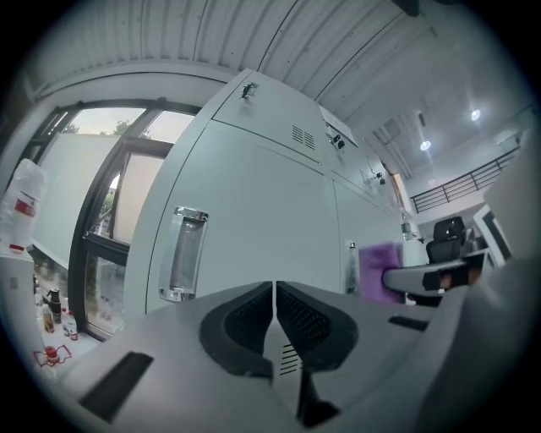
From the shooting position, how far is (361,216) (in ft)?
0.986

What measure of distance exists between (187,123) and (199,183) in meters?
1.478

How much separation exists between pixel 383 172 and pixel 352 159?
40.8cm

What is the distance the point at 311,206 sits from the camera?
0.739 feet

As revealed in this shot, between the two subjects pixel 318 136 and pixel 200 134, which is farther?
pixel 318 136

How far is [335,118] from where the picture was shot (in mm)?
474

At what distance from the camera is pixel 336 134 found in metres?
0.403

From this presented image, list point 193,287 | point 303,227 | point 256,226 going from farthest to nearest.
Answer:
point 303,227 → point 256,226 → point 193,287

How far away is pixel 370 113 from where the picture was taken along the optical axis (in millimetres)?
952

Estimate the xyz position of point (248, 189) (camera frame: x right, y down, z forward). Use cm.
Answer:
(-3.5, -3.9, 17.9)

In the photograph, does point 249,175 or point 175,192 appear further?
point 249,175

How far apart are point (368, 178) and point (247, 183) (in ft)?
1.561

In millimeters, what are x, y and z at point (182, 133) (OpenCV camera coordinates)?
(-144, -134, 157)

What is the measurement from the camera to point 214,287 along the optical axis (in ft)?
0.412

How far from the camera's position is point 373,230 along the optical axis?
315 mm

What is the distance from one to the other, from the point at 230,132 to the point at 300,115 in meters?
0.263

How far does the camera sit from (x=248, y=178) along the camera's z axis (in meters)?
0.186

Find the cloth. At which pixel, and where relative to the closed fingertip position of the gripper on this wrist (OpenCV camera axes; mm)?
(379, 273), offset (134, 22, 22)
